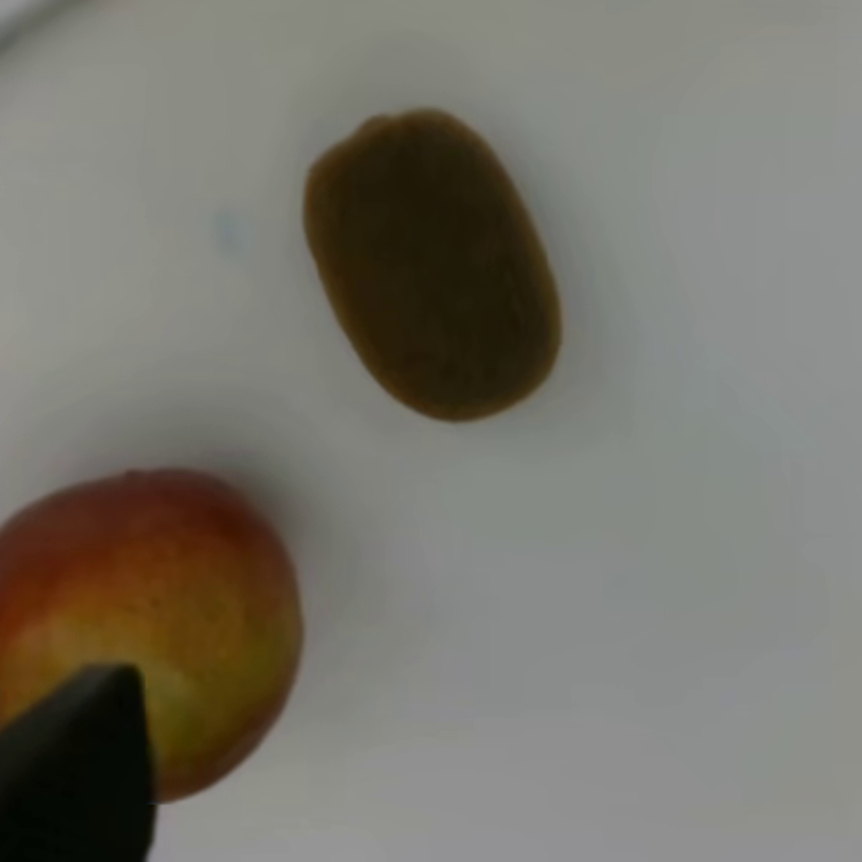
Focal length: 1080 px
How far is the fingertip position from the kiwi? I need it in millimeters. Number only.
160

